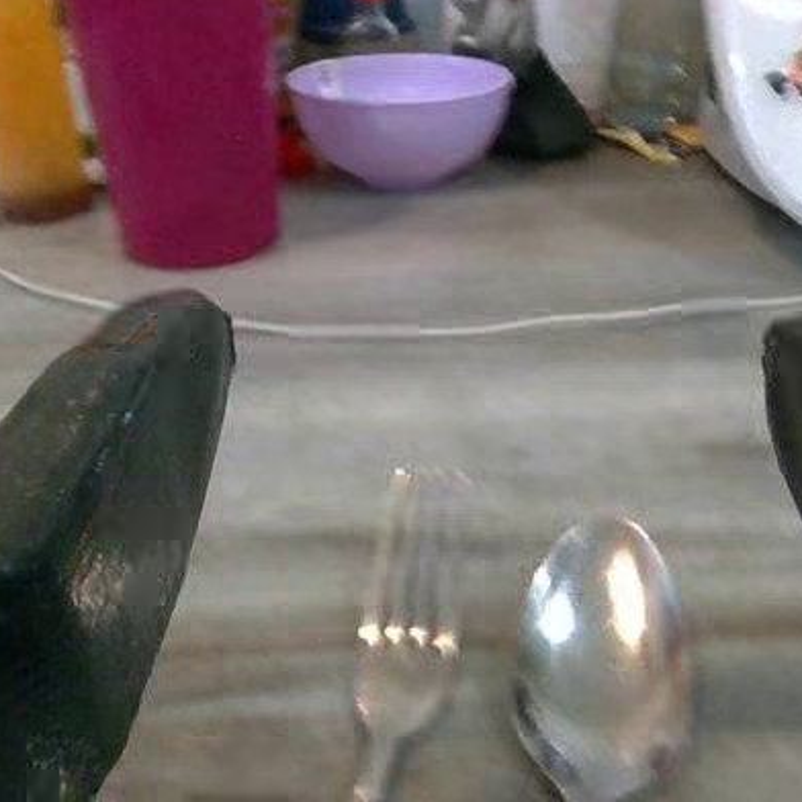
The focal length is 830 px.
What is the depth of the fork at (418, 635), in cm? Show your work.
Actual size: about 2.6 cm
Endpoints: (356, 632), (458, 638)
Apparent size = sqrt((458 - 356)^2 + (638 - 632)^2) = 102 px
Distance = focal length * actual size / apparent size = 830 * 2.6 / 102 = 21.2 cm
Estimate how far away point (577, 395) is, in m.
0.31
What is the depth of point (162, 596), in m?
0.08
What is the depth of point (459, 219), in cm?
47.2
